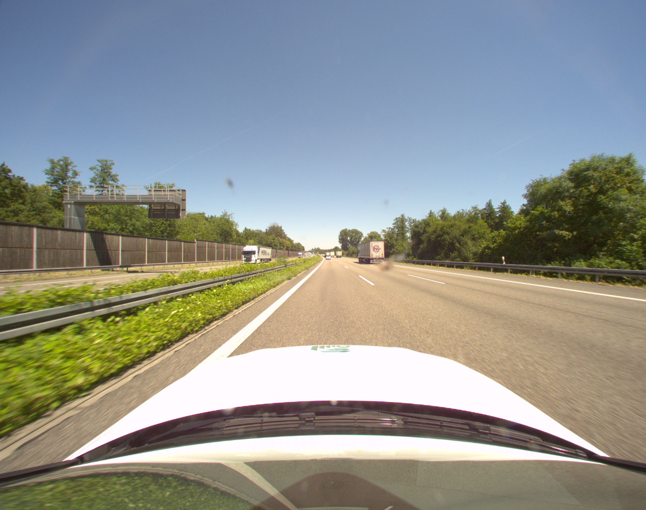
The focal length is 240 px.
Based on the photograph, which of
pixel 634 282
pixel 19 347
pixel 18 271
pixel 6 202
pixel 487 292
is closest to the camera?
pixel 19 347

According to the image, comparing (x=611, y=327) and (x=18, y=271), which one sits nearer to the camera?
(x=611, y=327)

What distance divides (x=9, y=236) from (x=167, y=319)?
82.2 feet

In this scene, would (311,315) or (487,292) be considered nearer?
(311,315)

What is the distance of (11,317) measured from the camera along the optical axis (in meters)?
3.31

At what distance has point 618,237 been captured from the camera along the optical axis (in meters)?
16.2

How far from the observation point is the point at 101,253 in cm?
2593

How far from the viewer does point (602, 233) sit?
15.9 metres

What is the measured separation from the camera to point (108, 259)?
2670cm

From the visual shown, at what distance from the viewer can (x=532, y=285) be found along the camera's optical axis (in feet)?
37.1

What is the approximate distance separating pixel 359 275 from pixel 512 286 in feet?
31.1

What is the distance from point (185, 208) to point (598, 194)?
111 ft

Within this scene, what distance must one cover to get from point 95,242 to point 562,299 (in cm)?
3637

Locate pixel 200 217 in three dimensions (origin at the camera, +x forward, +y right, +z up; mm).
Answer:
(51260, -26870, 7544)

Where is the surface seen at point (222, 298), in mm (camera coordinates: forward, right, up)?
(7591, -3296, -1387)

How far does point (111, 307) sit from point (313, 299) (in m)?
5.40

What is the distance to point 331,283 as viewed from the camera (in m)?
13.7

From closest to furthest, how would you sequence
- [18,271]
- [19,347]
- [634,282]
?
[19,347]
[634,282]
[18,271]

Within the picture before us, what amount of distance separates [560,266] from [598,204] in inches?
238

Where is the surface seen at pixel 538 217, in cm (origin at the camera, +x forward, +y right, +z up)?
(2042, 1784, 306)

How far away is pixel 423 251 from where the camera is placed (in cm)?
4174

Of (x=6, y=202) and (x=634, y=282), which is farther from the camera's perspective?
(x=6, y=202)

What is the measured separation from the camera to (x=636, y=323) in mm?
5094
